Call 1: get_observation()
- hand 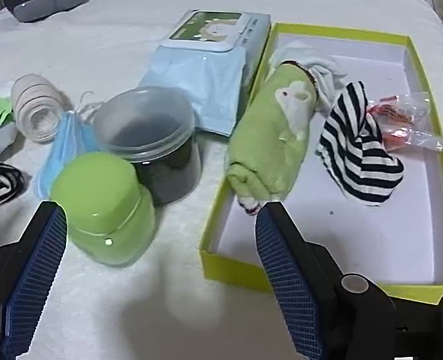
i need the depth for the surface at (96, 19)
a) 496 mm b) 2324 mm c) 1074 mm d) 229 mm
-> a) 496 mm
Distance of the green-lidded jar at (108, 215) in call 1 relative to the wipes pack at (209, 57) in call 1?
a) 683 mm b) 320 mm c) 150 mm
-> c) 150 mm
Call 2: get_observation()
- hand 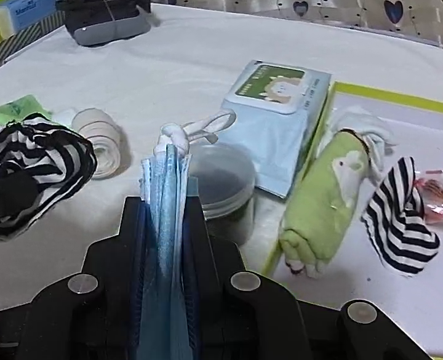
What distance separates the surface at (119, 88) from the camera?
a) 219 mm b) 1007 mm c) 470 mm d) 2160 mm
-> c) 470 mm
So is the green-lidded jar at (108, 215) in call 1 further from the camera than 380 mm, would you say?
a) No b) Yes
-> a) No
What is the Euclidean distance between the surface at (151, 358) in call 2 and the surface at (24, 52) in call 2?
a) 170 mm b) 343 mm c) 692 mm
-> c) 692 mm
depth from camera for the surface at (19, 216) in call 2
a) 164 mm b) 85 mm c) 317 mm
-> a) 164 mm
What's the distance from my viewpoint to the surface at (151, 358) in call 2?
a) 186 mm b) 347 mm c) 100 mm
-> c) 100 mm
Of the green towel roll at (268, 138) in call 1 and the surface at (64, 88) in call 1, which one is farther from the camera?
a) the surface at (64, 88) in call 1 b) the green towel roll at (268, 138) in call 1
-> a) the surface at (64, 88) in call 1
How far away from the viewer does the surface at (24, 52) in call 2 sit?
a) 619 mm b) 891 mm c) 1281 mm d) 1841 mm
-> a) 619 mm
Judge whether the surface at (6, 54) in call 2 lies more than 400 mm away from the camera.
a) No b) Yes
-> b) Yes
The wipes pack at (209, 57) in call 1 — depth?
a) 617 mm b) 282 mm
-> b) 282 mm
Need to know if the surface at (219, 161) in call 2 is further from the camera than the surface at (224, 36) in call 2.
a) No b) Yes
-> a) No
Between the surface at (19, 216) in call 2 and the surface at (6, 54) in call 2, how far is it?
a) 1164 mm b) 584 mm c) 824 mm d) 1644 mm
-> b) 584 mm
